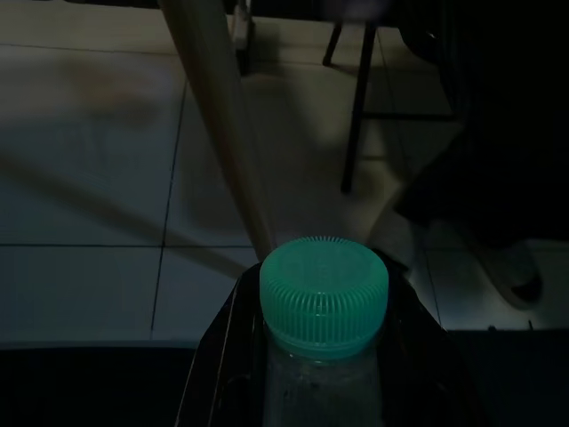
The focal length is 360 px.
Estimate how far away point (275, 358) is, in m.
0.07
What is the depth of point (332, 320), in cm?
6.3
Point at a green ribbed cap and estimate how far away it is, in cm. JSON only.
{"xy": [324, 294], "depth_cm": 6.4}
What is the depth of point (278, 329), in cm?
6.7
